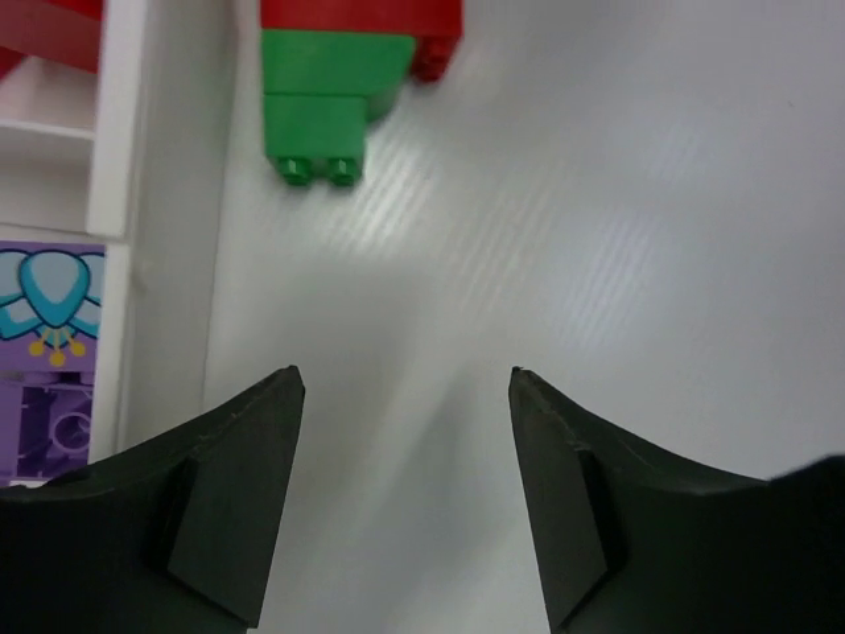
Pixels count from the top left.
Sorting the red lego @ [429, 20] and the purple lego @ [50, 283] by pixel x in ascending order, which comes first, the purple lego @ [50, 283] or the red lego @ [429, 20]?
Answer:
The purple lego
Which way should the gripper drift, right or left, to bump into the purple lego @ [50, 283]?
Answer:
Left
A graduated filter darkens the photo progressively toward its top edge. Which of the green brick @ [312, 132] or the red lego @ [429, 20] gets darkened more?
Answer:
The red lego
Rejecting the object shown higher in the frame, which of the green brick @ [312, 132] or the purple lego @ [50, 283] would be chosen?
Answer:
The purple lego
